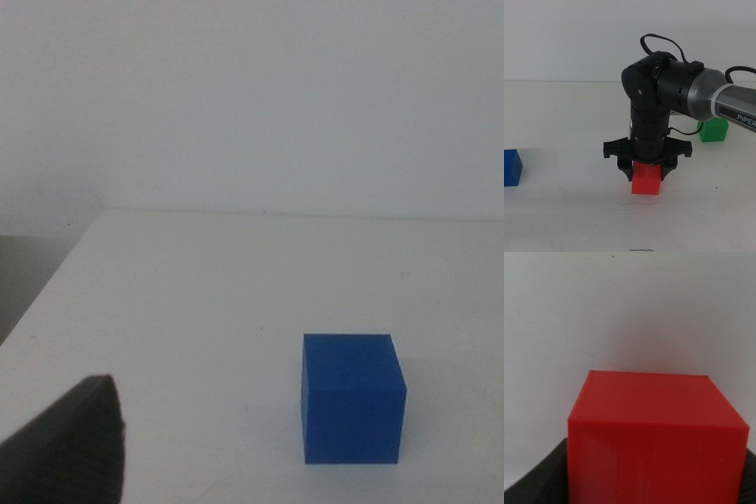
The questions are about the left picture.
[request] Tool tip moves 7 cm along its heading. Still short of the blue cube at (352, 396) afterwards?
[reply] yes
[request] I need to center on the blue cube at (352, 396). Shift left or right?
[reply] right
